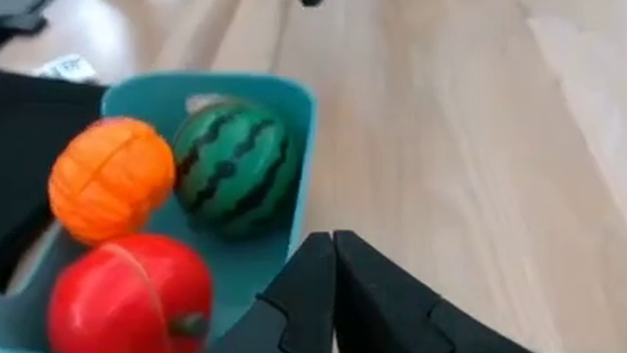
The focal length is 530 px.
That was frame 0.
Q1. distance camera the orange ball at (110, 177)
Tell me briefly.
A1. 0.191 m from the camera.

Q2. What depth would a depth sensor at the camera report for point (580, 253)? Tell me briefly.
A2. Roughly 0.248 m.

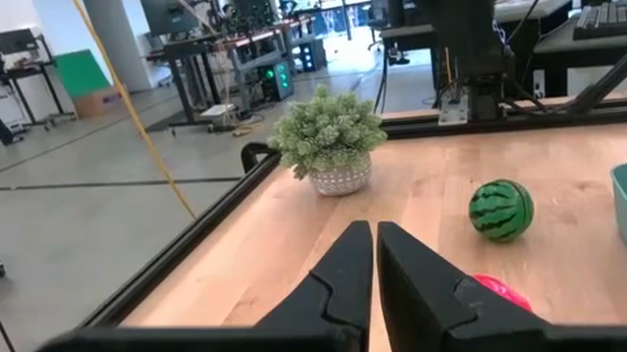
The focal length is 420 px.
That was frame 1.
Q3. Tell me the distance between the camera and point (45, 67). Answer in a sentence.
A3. It's 5.642 m away.

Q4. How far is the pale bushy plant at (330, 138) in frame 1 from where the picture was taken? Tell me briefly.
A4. About 0.526 m.

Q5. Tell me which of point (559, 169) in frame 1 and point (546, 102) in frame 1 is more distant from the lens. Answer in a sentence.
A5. I think point (546, 102) in frame 1.

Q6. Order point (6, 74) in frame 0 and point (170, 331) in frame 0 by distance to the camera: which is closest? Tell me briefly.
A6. Point (170, 331) in frame 0, it seems.

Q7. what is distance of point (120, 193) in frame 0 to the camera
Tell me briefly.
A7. Roughly 0.193 m from the viewpoint.

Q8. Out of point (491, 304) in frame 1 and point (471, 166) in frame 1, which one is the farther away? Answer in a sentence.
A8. The farther one is point (471, 166) in frame 1.

